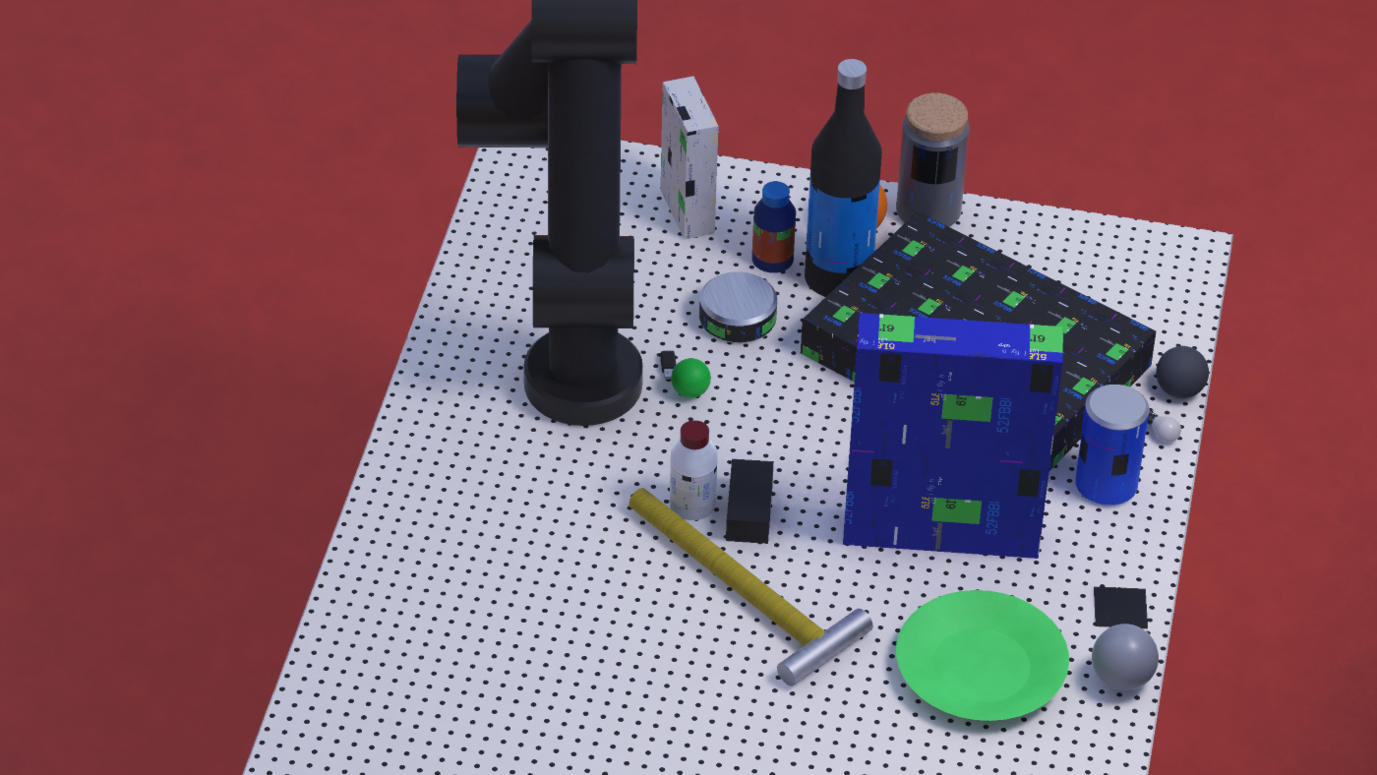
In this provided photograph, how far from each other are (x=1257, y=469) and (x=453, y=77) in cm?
132.1

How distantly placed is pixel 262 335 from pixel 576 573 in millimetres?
1301

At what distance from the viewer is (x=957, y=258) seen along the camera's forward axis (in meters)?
4.22

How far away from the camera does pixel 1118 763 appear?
3.78 meters

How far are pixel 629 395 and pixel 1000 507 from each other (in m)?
0.43

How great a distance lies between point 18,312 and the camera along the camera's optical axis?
515.9 cm

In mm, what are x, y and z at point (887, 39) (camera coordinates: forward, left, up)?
(5604, -291, 508)

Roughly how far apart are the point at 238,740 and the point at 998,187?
1.42 metres

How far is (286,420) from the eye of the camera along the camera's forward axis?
5025 millimetres

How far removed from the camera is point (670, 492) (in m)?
4.00

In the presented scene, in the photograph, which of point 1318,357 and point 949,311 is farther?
point 1318,357

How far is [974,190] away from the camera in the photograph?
5.37m

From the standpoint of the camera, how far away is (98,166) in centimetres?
537.1

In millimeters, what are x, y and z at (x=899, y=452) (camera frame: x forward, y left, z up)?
(3880, -213, -66)

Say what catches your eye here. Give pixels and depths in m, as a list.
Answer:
- hammer [758,593]: 3.900 m
- can [738,307]: 4.182 m

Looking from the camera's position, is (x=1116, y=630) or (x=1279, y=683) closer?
(x=1116, y=630)

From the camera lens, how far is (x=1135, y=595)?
3.94 metres

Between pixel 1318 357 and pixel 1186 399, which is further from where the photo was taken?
pixel 1318 357
